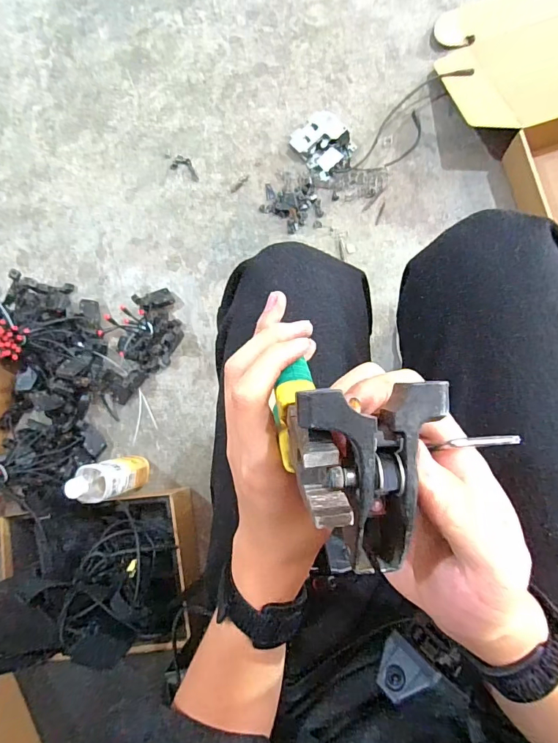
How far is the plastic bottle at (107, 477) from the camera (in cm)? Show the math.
Endpoints: (63, 490), (150, 471)
Real size ≈ 16.3 cm
Size in the image = √((150 - 63)² + (490 - 471)²) = 89 px
Focal length ≈ 420 px
Depth = focal length · real size / size in the image = 420 · 16.3 / 89 = 76.9 cm
